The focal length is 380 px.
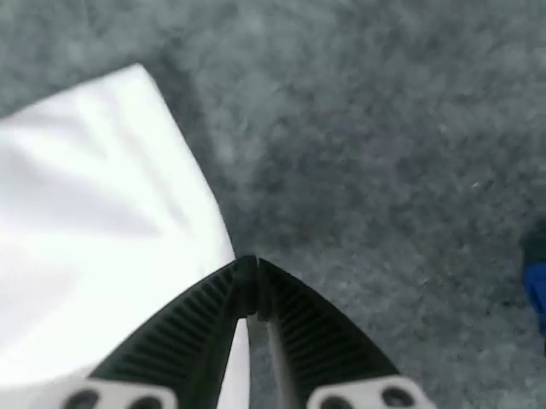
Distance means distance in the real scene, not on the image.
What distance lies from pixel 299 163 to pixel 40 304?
3.88 inches

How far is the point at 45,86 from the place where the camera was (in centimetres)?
12.1

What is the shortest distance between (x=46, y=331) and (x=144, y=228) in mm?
51

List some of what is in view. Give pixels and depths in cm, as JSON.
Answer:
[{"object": "white shirt", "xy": [95, 221], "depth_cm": 12.2}]

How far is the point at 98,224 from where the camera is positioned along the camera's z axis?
12.3cm

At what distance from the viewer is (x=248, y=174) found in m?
0.129

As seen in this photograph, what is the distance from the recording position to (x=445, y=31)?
121 millimetres

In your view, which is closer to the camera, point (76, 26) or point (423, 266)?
point (76, 26)

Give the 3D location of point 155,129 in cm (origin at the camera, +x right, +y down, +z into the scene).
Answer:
(-3.9, -2.3, 12.0)

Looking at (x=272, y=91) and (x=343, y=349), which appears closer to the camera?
(x=343, y=349)

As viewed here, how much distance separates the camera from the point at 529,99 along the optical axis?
0.127 meters

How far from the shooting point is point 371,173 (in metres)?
0.130

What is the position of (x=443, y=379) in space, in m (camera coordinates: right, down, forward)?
(0.064, 0.069, 0.152)

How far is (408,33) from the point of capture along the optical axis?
12.1 cm

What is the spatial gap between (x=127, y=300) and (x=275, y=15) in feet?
0.339

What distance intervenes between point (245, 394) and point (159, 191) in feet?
0.269

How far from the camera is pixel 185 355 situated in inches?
3.42
